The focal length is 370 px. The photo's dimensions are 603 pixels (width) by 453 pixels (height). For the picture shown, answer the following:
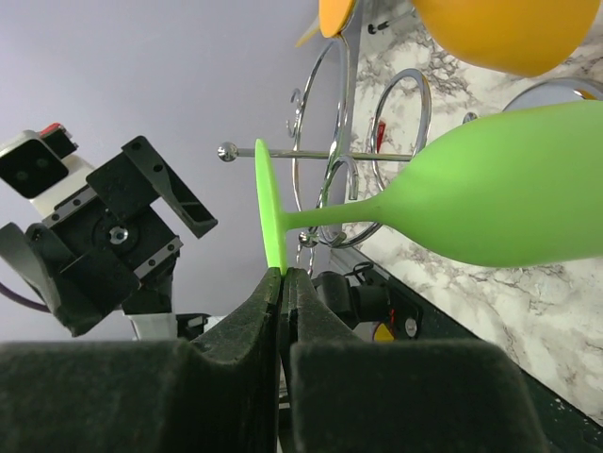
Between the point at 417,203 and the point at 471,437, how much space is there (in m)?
0.146

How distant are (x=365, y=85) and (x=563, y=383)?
1.965ft

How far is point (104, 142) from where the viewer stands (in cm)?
72.2

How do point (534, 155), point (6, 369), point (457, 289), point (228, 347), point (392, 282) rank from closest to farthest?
point (6, 369) → point (228, 347) → point (534, 155) → point (457, 289) → point (392, 282)

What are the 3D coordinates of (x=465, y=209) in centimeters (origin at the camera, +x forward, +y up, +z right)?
(15.9, 0.8, 7.0)

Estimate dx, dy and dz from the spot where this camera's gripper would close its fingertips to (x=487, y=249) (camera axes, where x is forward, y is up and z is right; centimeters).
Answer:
(1.5, 0.9, 8.9)

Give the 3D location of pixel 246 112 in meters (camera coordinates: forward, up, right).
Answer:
(0.779, 0.242, -0.120)

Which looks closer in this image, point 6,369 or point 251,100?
point 6,369

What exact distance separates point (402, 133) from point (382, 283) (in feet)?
0.839

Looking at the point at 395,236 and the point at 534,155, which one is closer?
the point at 534,155

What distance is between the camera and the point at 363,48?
29.34 inches

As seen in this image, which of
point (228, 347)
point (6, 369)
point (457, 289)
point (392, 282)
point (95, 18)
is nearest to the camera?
point (6, 369)

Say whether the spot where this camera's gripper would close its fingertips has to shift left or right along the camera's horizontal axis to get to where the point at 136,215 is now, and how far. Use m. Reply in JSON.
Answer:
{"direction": "left", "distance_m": 0.137}

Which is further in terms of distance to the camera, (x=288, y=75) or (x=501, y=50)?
(x=288, y=75)

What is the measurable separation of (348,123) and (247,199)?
28.1 cm

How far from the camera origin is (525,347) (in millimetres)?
377

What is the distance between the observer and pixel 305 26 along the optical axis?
2.525 feet

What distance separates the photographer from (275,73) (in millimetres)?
776

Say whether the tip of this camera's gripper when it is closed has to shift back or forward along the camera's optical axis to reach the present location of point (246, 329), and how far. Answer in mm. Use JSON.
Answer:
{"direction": "back", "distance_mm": 64}

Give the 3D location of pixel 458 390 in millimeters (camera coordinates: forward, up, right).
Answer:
(32, -14, 14)

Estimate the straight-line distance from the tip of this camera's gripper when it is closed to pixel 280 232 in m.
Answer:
0.017

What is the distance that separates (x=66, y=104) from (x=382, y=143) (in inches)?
23.43

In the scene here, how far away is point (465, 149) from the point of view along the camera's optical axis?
16.5 cm

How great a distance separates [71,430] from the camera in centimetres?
3.0

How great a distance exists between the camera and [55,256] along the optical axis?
0.304m

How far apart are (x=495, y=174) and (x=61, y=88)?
30.84 inches

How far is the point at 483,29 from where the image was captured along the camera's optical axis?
24.0cm
